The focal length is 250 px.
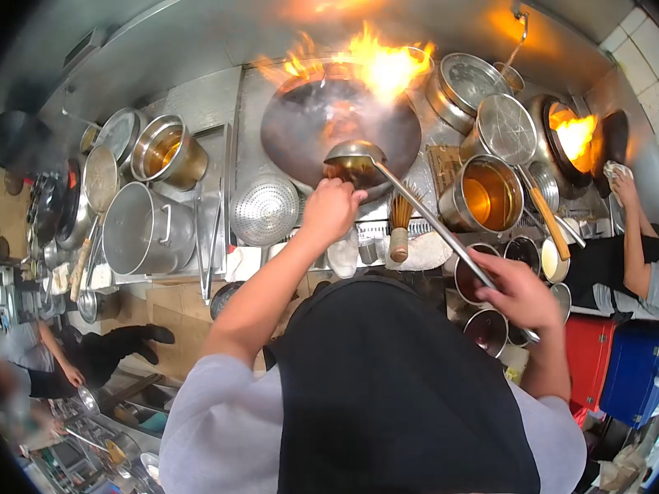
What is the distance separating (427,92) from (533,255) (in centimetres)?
75.3

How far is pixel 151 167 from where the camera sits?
709 mm

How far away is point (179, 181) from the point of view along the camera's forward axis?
2.381 feet

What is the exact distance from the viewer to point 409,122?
63.9 cm

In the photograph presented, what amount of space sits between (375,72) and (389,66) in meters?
0.052

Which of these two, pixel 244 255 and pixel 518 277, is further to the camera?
pixel 244 255

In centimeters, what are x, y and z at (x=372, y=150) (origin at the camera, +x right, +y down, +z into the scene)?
(9.7, -22.1, 54.4)

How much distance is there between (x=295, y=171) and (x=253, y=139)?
14.70 inches

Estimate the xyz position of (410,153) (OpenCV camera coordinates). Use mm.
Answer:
(215, -251, 622)

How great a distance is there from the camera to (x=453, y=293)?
0.750 meters

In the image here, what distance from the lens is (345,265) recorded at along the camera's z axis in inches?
27.06

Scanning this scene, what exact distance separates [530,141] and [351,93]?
2.103 feet

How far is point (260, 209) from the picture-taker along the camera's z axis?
2.756 ft

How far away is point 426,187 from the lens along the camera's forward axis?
83.5 centimetres

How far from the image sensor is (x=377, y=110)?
26.78 inches

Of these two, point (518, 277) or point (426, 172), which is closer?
point (518, 277)

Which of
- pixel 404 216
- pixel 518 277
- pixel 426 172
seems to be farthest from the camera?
pixel 426 172

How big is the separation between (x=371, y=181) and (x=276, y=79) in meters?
0.477

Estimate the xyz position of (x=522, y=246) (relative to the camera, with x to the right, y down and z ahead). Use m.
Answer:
(0.661, -0.001, 0.688)

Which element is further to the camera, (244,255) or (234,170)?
(234,170)

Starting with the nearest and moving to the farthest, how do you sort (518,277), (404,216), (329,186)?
(518,277)
(329,186)
(404,216)

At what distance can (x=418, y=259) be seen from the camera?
0.742 meters

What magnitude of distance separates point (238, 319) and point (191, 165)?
61.5cm
